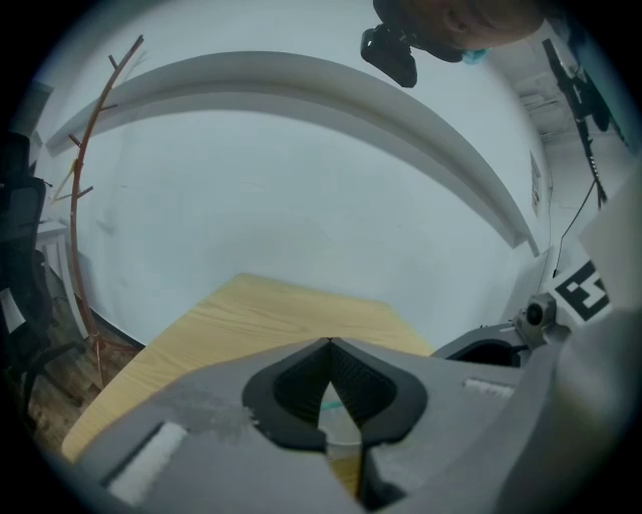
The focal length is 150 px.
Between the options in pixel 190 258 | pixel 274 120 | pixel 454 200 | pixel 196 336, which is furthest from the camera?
pixel 454 200

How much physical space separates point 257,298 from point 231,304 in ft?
0.244

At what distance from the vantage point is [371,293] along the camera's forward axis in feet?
1.975

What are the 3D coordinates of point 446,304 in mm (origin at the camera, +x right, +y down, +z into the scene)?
(710, 266, 704)

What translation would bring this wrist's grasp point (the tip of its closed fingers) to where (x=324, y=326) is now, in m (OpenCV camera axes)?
(-0.004, 0.110, 0.233)

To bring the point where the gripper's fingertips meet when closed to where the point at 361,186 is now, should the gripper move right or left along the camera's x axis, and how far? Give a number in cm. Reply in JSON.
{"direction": "right", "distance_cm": 12.9}

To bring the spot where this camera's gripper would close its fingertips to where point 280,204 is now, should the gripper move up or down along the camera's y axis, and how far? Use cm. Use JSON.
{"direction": "up", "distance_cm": 23.1}

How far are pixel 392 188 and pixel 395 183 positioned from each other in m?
0.025

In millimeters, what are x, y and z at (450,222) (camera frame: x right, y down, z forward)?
(607, -171, 582)

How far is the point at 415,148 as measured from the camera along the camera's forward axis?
48.1cm

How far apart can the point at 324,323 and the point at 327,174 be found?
458mm

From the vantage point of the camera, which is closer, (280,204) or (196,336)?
(196,336)

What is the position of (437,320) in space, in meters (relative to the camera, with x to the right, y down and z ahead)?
(0.673, 0.366, 0.724)

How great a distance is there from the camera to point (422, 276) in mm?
624

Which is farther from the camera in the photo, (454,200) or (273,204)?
(454,200)

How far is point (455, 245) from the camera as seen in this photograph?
2.027 ft

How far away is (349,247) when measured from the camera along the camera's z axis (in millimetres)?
541

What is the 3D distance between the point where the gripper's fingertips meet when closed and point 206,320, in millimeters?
276

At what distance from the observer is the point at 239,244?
1.586ft

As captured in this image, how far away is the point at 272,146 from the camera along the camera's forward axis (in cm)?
42.1

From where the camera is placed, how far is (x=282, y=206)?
47.5 cm

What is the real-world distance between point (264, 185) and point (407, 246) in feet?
1.927

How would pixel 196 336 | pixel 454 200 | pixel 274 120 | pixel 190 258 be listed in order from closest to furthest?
pixel 196 336 < pixel 274 120 < pixel 190 258 < pixel 454 200

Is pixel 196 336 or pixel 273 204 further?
pixel 273 204

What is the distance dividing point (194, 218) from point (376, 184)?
0.668 meters

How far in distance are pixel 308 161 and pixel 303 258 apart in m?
0.333

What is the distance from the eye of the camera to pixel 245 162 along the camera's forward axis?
0.420 metres
